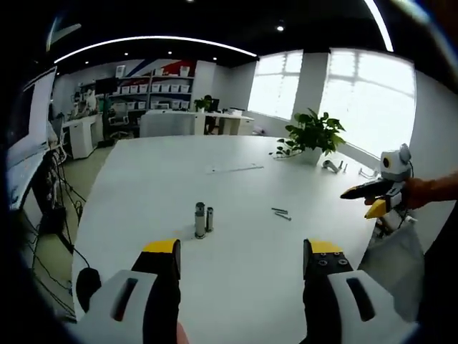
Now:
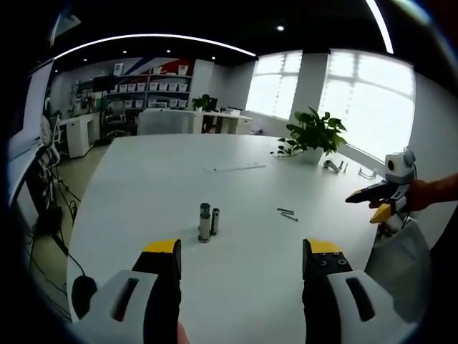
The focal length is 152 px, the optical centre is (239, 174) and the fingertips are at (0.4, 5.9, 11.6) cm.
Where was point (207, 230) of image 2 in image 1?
[202, 227]
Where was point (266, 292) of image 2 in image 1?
[263, 290]
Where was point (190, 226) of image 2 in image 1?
[188, 224]
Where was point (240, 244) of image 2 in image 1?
[236, 241]
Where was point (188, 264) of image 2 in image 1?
[186, 263]
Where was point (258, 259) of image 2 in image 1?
[254, 256]
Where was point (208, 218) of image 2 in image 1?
[203, 216]
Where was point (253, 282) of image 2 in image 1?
[250, 278]
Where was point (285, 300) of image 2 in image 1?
[282, 298]
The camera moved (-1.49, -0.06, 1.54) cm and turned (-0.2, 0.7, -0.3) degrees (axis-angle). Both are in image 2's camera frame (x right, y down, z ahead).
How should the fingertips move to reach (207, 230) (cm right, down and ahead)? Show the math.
Match in image 1: (202, 227)
Lens distortion: small
Corrected for the turn = (202, 227) rotated by (0.2, -0.7, 0.3) degrees = (200, 226)
Parallax in x = 200 - 207 = -7 px, too small to triangulate
Depth by eye ~ 27.2 cm
Right of the camera ~ -6.1 cm
Down from the camera ~ 10.7 cm
From the fingertips = (right, down, depth) - fingertips = (-6.1, 10.7, 27.2) - (0.4, 5.9, 11.6) = (-6.5, 4.8, 15.6) cm
Would the fingertips close on that exact spot? no
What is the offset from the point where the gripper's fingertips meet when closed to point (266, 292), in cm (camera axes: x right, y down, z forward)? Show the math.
Match in image 1: (263, 290)
Lens distortion: too large to triangulate
Depth by eye ~ 19.3 cm
Right of the camera ~ 4.5 cm
Down from the camera ~ 19.6 cm
From the fingertips = (right, down, depth) - fingertips = (4.5, 19.6, 19.3) - (0.4, 5.9, 11.6) = (4.1, 13.7, 7.7) cm
Would the fingertips close on that exact spot? no
